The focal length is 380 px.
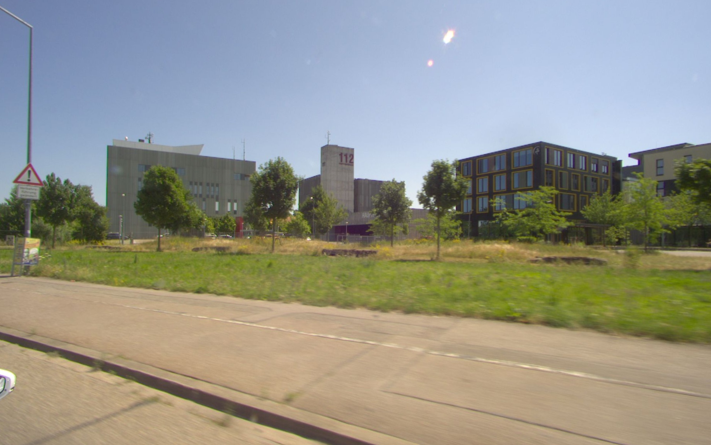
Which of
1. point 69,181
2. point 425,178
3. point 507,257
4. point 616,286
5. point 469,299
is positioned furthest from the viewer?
point 69,181

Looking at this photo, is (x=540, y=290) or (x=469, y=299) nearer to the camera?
(x=469, y=299)

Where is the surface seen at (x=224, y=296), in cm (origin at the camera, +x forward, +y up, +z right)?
(867, -162, -299)

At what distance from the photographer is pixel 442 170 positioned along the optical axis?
2099 centimetres

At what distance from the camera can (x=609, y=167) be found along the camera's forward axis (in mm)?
71105

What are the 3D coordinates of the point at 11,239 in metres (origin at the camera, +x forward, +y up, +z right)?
(50.85, -2.16, -46.22)

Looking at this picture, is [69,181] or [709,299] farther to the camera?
[69,181]

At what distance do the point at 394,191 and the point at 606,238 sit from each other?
1918 inches

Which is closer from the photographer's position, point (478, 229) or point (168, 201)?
point (168, 201)

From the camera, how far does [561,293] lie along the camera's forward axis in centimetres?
854

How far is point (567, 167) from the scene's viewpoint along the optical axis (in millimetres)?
63959

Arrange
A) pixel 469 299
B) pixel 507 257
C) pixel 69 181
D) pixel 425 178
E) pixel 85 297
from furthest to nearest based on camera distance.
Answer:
pixel 69 181 > pixel 507 257 > pixel 425 178 > pixel 85 297 > pixel 469 299

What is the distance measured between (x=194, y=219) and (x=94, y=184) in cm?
1241

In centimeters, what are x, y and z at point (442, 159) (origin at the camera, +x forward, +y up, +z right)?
(2114, 331, 480)

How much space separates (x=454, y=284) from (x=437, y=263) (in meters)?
8.81

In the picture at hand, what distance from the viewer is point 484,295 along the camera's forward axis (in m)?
7.82

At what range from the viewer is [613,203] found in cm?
4682

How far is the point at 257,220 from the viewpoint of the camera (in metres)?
57.0

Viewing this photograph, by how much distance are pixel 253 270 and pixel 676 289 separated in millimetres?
12677

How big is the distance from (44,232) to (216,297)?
200ft

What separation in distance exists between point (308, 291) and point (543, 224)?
3418 cm

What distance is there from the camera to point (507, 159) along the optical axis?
65.7 m

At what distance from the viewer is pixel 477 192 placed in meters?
71.0
